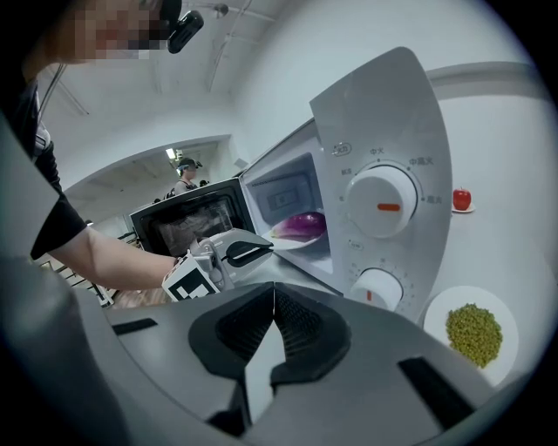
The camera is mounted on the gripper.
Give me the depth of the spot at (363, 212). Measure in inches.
2.7 inches.
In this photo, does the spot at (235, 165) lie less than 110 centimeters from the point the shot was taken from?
No.
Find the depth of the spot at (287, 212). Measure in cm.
50.1 centimeters.
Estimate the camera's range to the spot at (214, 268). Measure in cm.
19.8 centimeters.
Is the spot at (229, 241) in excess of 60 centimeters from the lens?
No.
